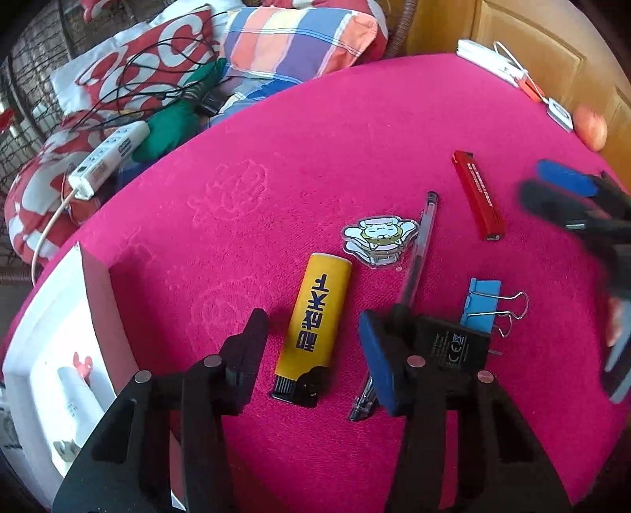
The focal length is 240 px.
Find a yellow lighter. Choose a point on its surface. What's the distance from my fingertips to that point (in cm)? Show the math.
Where the fingertips would meet: at (311, 321), depth ≈ 13.1 cm
Yellow lighter: at (310, 341), depth ≈ 11.0 cm
Ahead = object depth - fingertip depth = 11.0 - 13.1 = -2.1 cm
Right of the fingertips ≈ -0.1 cm
Down from the fingertips ≈ 0.4 cm
Total distance = √(ahead² + right² + down²) = √((-2.1)² + (-0.1)² + 0.4²) = 2.1 cm
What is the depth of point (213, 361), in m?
0.073
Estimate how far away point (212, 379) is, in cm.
6.6
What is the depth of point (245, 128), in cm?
20.1
